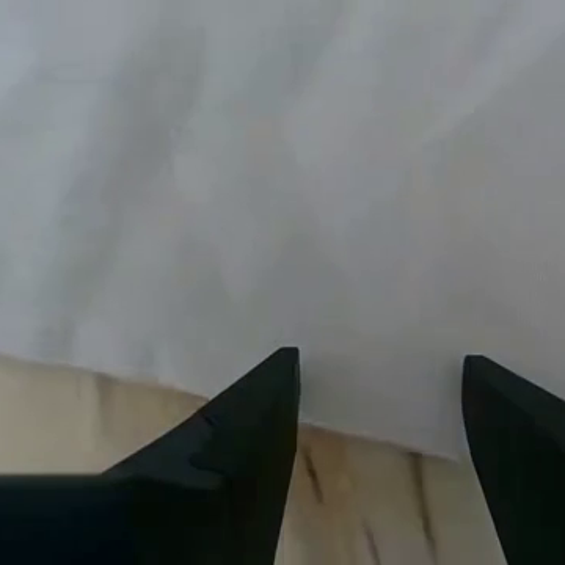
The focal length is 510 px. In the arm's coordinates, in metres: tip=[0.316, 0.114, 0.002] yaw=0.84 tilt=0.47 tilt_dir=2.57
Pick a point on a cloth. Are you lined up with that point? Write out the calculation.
Cloth: at (399, 185)
Going straight down, the gripper lands at: (384, 368)
Offset right in the picture ~ 0.004 m
Offset up in the picture ~ 0.043 m
Picture right, in the arm's axes = (cos(yaw), sin(yaw)) = (cos(0.84), sin(0.84)) = (0.667, 0.745)
Picture up, in the arm's axes = (-sin(yaw), cos(yaw)) = (-0.745, 0.667)
Move = offset right * picture right + offset up * picture up = 0.004 * (0.667, 0.745) + 0.043 * (-0.745, 0.667) = (-0.029, 0.032) m
Goal = tip + move = (0.316, 0.114) + (-0.029, 0.032) = (0.287, 0.146) m
Distance to move = sqrt((-0.029)**2 + 0.032**2) = 0.043 m
Lined up (within 0.02 m)? 0.043 >= 0.02, so no
